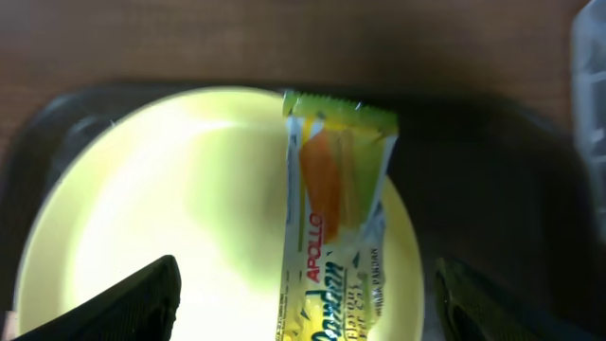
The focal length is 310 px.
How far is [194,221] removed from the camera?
0.560 feet

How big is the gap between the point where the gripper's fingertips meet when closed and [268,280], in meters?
0.072

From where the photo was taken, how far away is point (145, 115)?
16.4 centimetres

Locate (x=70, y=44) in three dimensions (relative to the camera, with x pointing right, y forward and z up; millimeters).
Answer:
(-159, 210, 86)

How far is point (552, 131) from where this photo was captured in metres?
0.171

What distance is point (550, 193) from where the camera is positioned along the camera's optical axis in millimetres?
163

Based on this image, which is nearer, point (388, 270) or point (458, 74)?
point (388, 270)

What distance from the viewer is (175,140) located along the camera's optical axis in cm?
17.0

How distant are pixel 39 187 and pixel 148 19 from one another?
0.128 m

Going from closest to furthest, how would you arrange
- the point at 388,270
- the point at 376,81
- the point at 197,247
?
the point at 388,270 < the point at 197,247 < the point at 376,81

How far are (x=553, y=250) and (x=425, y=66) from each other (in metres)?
0.122

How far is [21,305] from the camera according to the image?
148mm

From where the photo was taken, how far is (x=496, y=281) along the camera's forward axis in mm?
156

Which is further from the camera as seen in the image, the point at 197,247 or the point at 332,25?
the point at 332,25

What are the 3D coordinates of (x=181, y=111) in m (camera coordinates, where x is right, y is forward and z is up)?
(-0.064, 0.166, 0.031)

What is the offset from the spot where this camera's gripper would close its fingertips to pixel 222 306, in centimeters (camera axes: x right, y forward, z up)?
(-4.1, 6.5, -3.7)

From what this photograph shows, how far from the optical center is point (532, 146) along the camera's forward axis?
0.170m

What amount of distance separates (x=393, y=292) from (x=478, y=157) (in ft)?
0.293

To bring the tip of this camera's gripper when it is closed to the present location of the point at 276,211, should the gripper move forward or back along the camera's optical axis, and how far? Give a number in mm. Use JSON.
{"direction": "forward", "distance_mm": 74}

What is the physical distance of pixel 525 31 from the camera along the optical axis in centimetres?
19.0

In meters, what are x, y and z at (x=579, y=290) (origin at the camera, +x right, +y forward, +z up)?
(0.139, 0.152, -0.060)

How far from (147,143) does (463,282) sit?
0.160 m

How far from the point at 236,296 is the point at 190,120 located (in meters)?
0.097

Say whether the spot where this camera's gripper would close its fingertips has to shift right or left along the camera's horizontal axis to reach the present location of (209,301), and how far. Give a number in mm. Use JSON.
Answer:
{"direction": "left", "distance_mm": 47}

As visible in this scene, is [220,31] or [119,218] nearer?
[119,218]

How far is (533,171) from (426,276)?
0.271 ft

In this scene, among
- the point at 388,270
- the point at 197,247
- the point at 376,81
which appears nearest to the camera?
the point at 388,270
